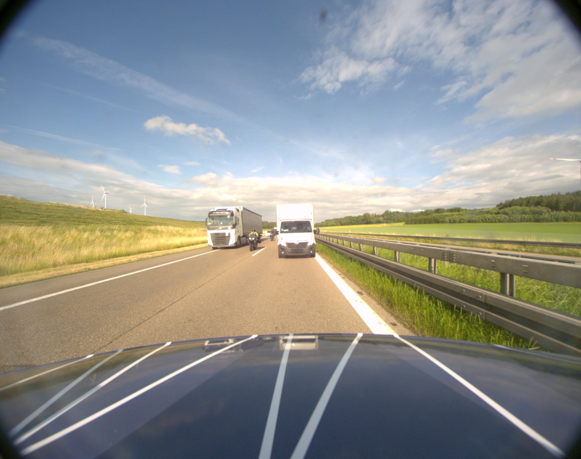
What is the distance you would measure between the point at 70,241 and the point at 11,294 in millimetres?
17436

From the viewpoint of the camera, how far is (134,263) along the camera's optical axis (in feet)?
39.1

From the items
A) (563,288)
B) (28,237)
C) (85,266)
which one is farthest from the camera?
(28,237)

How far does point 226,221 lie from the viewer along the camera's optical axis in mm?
19301

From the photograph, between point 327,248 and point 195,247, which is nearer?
point 327,248

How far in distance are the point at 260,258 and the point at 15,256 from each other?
15.3 meters

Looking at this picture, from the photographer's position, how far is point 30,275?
9.38 metres

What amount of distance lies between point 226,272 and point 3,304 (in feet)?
18.6

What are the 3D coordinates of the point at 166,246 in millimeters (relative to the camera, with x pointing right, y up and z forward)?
(-12718, -1469, 20812)

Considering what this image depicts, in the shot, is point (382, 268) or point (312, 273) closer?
point (382, 268)

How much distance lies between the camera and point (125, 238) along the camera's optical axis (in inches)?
1056

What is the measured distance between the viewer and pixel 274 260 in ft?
36.3

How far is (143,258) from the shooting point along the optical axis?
1459cm

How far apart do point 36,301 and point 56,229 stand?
28066 millimetres

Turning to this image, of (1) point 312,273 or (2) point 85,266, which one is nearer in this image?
(1) point 312,273

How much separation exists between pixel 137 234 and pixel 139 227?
66.0 feet

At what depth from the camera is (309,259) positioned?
1105 cm

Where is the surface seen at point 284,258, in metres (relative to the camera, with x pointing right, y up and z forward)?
(-0.42, -1.53, 11.60)

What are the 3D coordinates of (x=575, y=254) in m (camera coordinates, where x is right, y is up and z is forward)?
(16.02, -1.27, 11.50)

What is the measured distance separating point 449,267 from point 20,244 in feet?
89.1

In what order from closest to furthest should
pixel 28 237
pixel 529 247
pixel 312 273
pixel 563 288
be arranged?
pixel 563 288, pixel 312 273, pixel 529 247, pixel 28 237

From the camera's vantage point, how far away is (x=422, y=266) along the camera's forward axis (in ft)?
12.1

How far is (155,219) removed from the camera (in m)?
76.1
